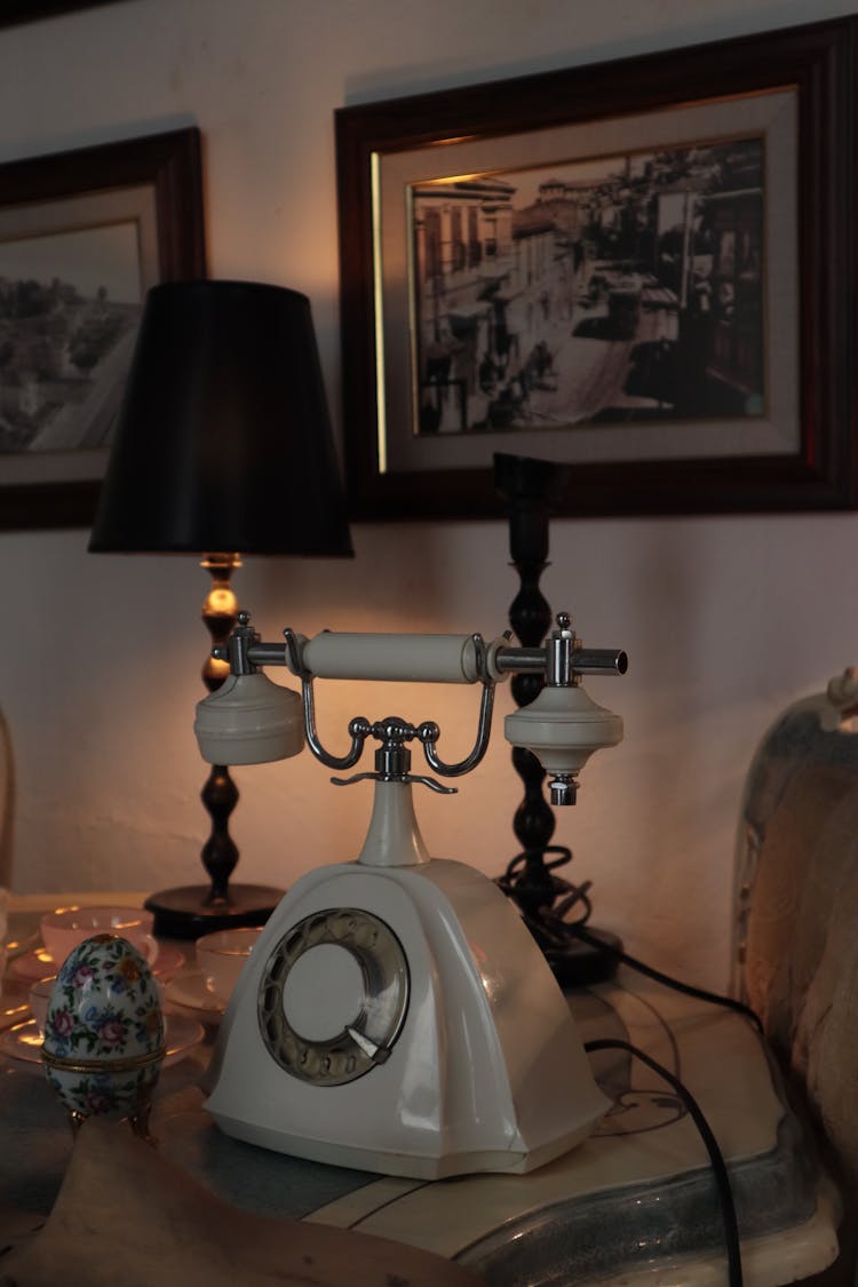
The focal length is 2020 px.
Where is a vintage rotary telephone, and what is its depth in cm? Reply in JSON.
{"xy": [403, 929], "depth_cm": 101.1}
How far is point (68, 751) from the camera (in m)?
1.746
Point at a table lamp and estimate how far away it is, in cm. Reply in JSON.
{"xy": [223, 497], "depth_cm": 135.3}
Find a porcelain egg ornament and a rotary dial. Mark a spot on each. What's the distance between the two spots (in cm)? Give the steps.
Porcelain egg ornament: at (104, 1032), depth ≈ 99.1 cm
Rotary dial: at (333, 996), depth ≈ 101.2 cm
Offset in the image plane ≈ 11.3 cm
Depth offset = 101.2 - 99.1 = 2.1 cm
Straight-line distance = √(offset in the image plane² + depth offset²) = √(11.3² + 2.1²) = 11.5 cm
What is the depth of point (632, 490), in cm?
145.3
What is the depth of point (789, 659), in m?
1.421
